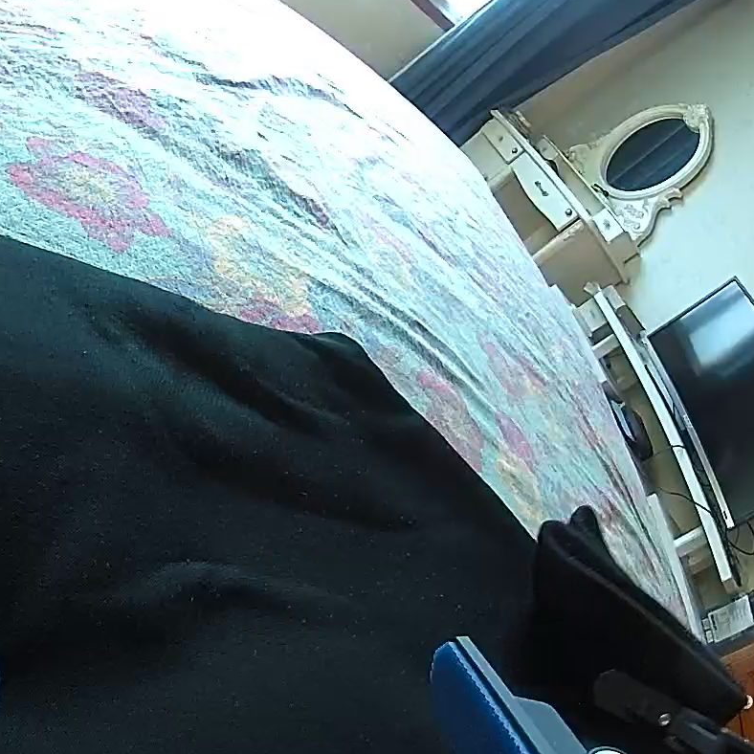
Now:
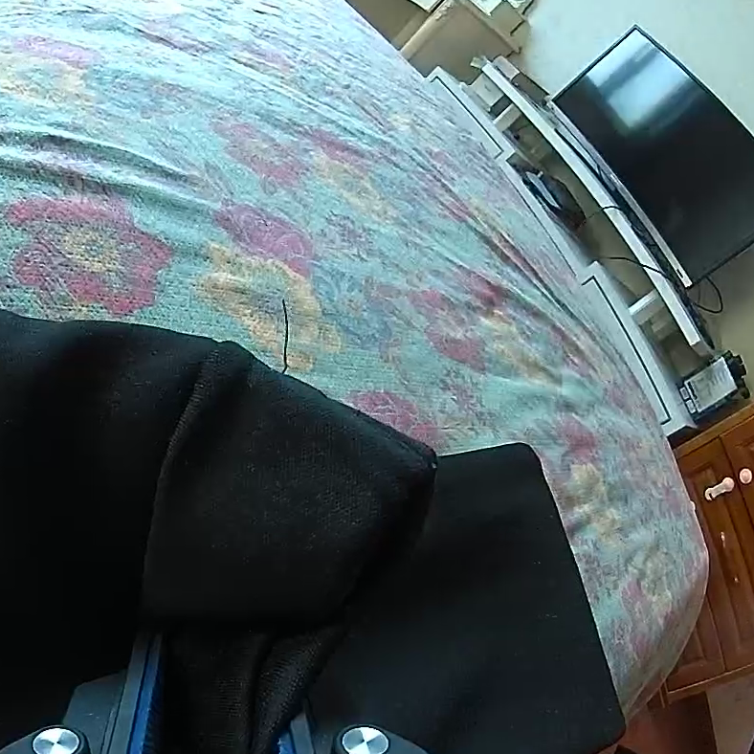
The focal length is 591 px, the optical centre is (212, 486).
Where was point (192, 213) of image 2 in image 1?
[487, 412]
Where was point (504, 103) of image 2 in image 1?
[605, 332]
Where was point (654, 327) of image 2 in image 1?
[691, 561]
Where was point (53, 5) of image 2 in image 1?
[368, 185]
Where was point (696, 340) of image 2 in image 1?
[727, 576]
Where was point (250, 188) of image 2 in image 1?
[503, 399]
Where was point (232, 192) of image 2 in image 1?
[497, 400]
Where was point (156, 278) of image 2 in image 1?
[481, 455]
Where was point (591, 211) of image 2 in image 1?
[660, 447]
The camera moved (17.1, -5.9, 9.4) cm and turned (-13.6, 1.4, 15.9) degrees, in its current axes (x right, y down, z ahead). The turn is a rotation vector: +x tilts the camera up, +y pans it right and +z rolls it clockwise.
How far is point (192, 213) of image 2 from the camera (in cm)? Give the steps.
Same point in image 1: (487, 412)
Lens distortion: too large to triangulate
Estimated depth: about 28.8 cm
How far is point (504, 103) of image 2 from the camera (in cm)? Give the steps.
Same point in image 1: (605, 332)
Lens distortion: too large to triangulate
Estimated depth: about 159.4 cm
